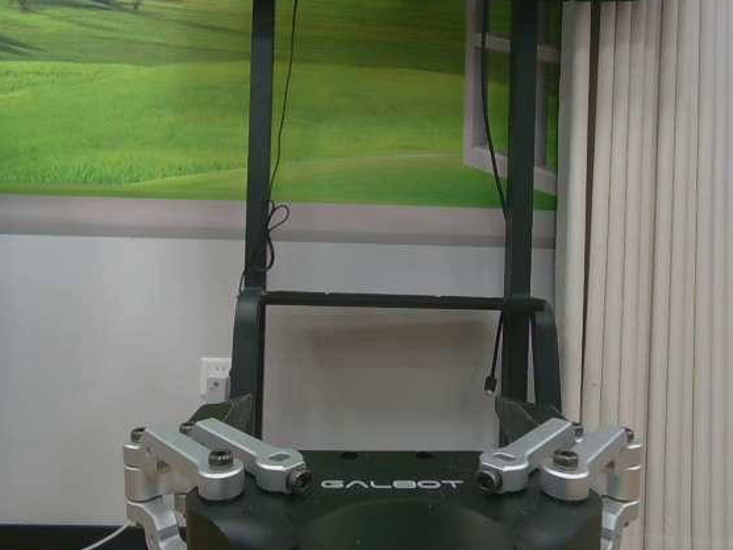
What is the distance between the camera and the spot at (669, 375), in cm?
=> about 103.1 cm
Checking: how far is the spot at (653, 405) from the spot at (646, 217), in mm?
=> about 374 mm
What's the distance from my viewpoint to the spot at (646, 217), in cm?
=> about 103.3 cm
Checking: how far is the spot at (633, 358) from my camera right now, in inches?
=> about 40.4 in
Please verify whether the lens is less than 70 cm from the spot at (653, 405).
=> no
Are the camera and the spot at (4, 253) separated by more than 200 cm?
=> no
